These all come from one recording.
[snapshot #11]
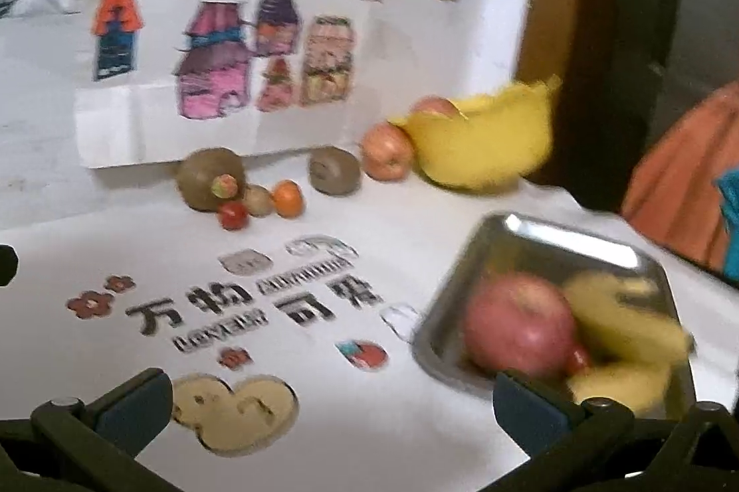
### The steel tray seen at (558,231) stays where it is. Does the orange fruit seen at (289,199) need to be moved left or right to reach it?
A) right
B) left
A

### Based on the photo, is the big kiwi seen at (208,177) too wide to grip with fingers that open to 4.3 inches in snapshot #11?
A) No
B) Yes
A

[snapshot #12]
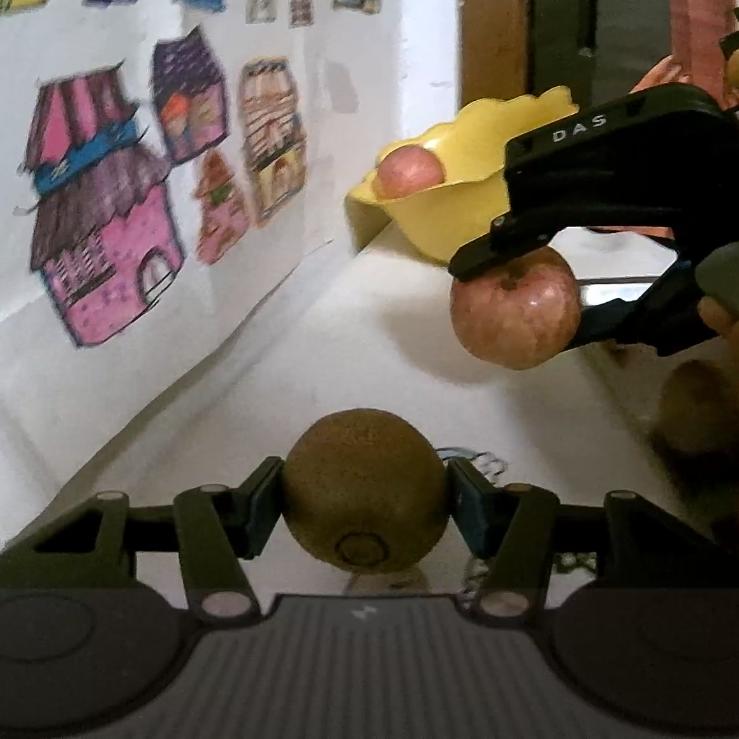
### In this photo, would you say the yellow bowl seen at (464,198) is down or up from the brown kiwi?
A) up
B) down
A

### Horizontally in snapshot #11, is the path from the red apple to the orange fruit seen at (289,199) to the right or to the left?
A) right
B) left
B

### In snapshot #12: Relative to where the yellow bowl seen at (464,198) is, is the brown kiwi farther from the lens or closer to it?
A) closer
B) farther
A

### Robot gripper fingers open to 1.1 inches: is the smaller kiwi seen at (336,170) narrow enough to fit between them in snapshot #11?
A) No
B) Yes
A

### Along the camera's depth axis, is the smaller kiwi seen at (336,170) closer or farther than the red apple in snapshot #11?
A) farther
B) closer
A

